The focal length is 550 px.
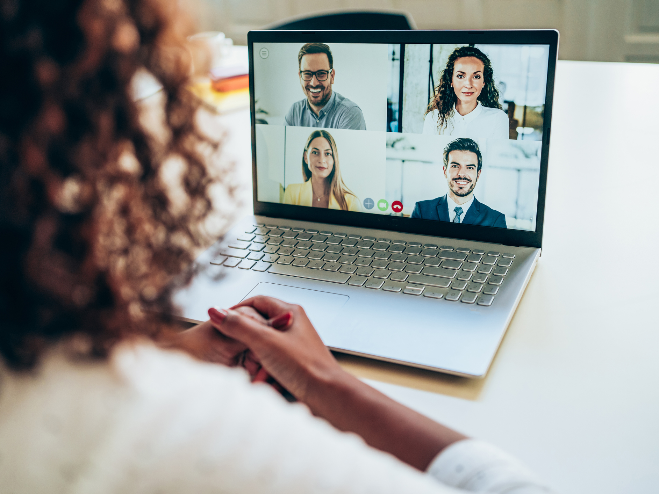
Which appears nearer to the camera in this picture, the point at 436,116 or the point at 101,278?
the point at 101,278

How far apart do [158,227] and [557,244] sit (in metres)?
0.66

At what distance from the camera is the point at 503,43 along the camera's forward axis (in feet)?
2.43

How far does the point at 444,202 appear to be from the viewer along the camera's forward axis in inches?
32.2

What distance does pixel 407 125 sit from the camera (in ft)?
2.65

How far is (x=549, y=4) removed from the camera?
289 cm

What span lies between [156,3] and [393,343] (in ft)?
1.32

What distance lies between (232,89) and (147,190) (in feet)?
4.44

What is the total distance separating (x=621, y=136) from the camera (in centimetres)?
127

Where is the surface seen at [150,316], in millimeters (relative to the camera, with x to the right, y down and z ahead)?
(-130, 51, 400)

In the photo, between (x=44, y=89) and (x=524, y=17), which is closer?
(x=44, y=89)

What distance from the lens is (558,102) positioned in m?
1.48

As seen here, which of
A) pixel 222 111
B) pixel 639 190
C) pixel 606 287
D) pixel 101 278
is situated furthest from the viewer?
pixel 222 111

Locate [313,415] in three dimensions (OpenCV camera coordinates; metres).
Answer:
(-0.02, 0.16, 0.52)

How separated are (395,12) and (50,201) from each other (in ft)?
4.40

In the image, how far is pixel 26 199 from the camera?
294mm

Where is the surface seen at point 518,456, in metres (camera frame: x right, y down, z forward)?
(0.16, 0.18, 0.48)

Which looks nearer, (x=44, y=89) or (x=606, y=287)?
(x=44, y=89)

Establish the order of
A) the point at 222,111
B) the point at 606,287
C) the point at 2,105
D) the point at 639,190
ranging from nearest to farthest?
the point at 2,105 → the point at 606,287 → the point at 639,190 → the point at 222,111

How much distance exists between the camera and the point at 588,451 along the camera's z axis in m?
0.48

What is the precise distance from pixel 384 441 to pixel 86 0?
15.5 inches

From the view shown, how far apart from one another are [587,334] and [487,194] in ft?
0.81

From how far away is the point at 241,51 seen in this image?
2.17 m
